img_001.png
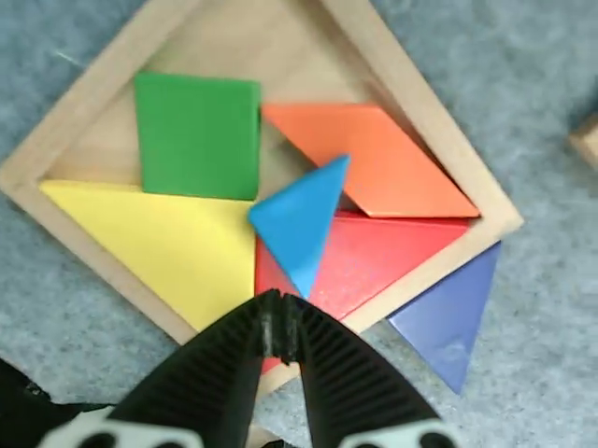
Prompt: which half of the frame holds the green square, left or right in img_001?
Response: Left.

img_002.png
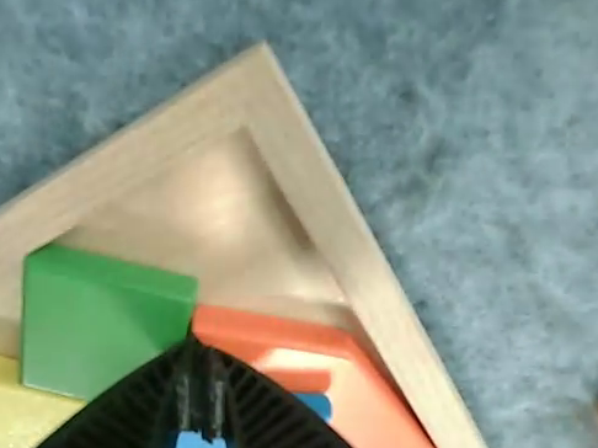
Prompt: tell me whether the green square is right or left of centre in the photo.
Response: Left.

